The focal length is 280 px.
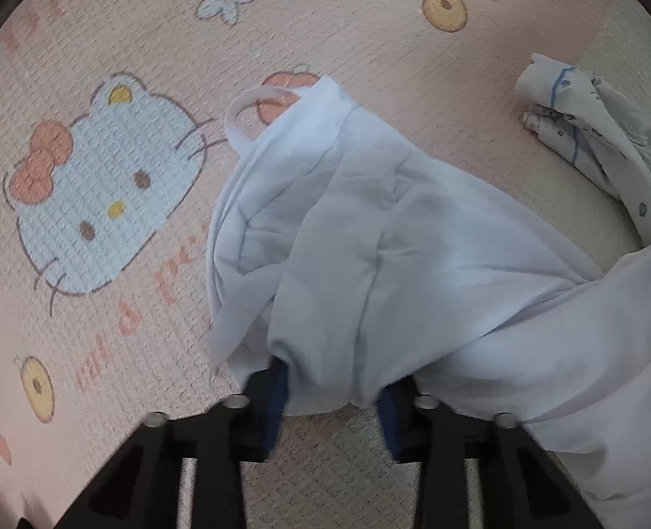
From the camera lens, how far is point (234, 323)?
11.4 centimetres

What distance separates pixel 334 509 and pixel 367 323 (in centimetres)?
11.2

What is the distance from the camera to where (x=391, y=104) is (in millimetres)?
182

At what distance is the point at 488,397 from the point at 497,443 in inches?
1.89

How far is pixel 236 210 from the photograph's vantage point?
0.431 ft

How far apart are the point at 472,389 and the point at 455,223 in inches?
2.80

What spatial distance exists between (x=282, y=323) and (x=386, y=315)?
0.037 m

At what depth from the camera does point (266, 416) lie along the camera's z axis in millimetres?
68

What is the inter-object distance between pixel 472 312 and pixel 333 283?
0.175ft

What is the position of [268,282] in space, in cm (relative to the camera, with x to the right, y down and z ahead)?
(-2.3, 0.7, 11.2)

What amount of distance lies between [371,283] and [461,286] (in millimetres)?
37

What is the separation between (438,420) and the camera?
63mm

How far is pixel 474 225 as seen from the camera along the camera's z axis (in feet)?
0.350

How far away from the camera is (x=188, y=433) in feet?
0.194

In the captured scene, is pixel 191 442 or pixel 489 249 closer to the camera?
pixel 191 442

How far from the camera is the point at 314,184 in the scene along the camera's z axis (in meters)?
0.136

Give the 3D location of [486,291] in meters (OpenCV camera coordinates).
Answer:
(0.064, 0.010, 0.096)

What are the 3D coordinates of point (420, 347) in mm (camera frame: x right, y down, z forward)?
(33, 29, 88)

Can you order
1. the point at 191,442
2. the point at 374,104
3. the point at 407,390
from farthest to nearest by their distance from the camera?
1. the point at 374,104
2. the point at 407,390
3. the point at 191,442

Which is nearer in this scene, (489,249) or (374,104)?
(489,249)

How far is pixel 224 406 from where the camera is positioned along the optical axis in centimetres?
6.9

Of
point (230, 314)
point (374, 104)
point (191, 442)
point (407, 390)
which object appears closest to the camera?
point (191, 442)

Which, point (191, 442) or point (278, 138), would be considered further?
point (278, 138)
